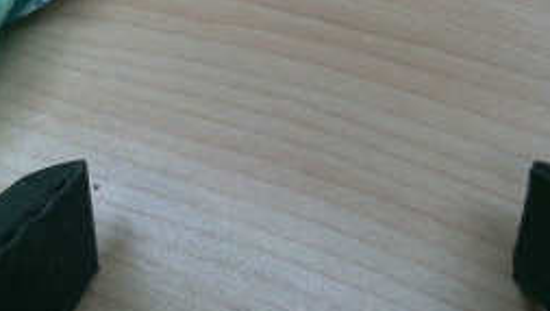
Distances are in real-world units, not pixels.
Euclidean the point at (205, 168)–the point at (68, 294): 4.2 centimeters
the point at (394, 185) ↔ the point at (285, 155) distance: 2.5 centimeters
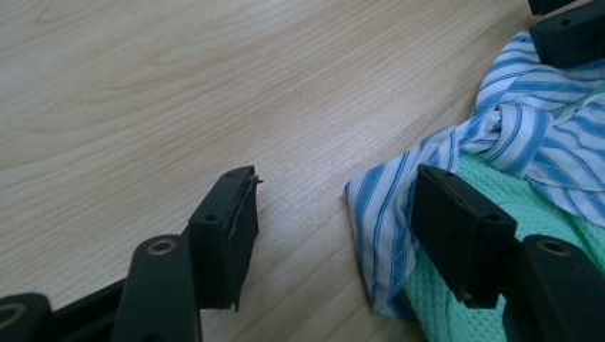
Euclidean the point at (159, 93)–the point at (445, 23): 14.1 centimeters
the point at (109, 297) ↔ the point at (9, 244) distance: 8.0 centimeters
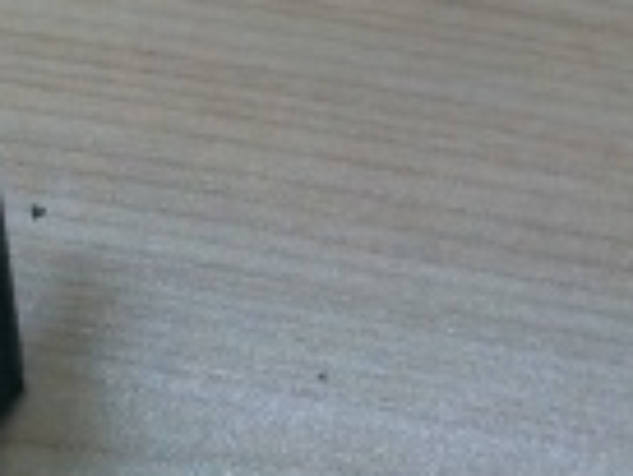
Euclidean the point at (307, 469)–the point at (103, 214): 3.3 centimeters
the point at (2, 90) ↔ the point at (487, 214) distance: 5.5 centimeters
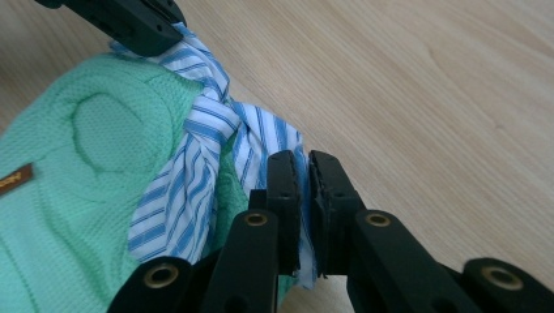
Euclidean the point at (378, 158)–the point at (154, 192): 10.6 centimeters
the point at (408, 56) ↔ the point at (38, 171) distance: 20.1 centimeters
